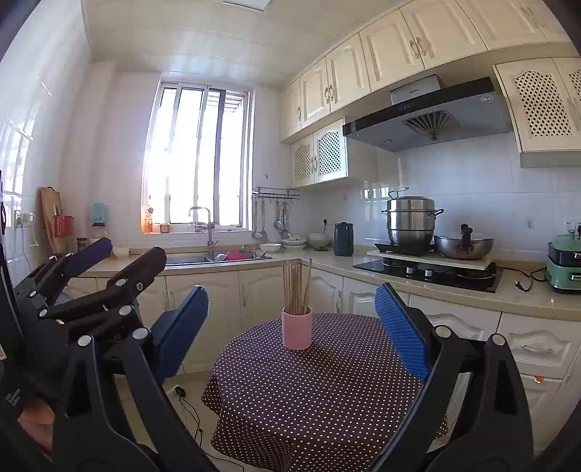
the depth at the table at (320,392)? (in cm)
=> 37.9 cm
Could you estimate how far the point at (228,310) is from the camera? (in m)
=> 1.239 m
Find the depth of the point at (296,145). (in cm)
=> 204.8 cm
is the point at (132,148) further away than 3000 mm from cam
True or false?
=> false
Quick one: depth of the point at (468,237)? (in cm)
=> 62.6 cm
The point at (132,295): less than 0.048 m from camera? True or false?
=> false
